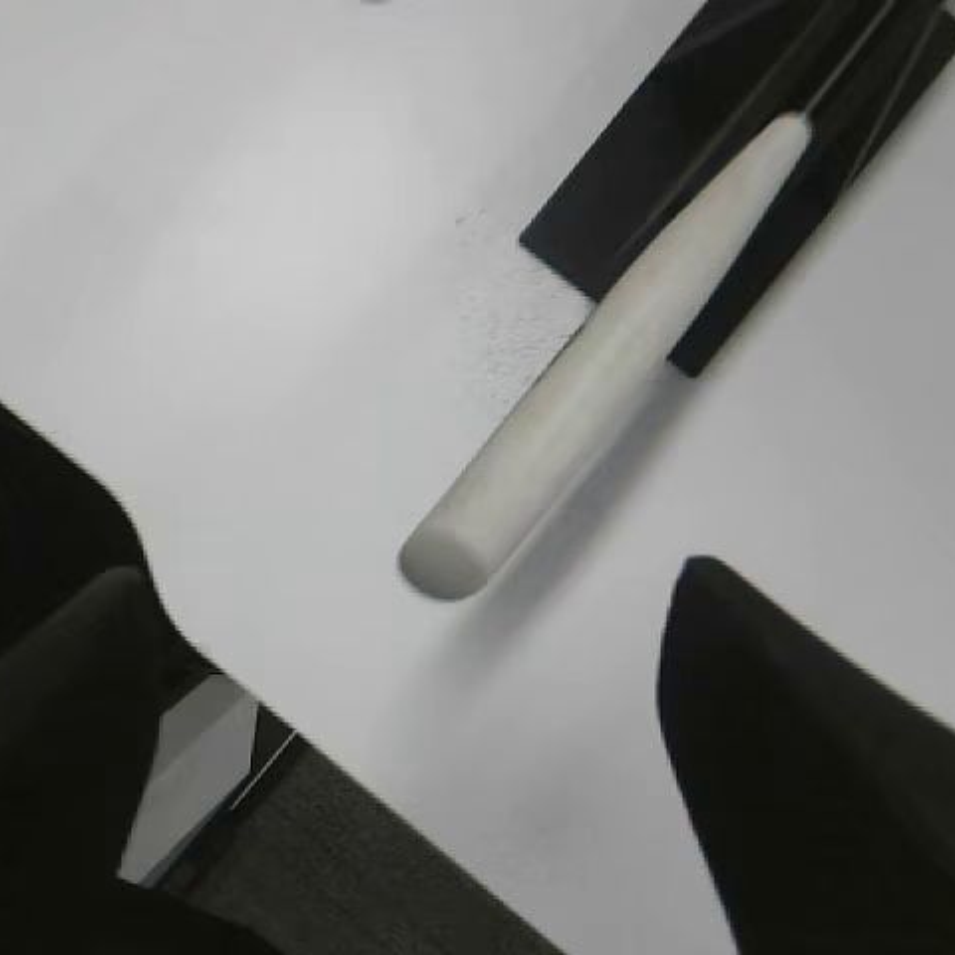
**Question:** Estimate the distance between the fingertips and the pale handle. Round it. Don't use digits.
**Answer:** nine centimetres

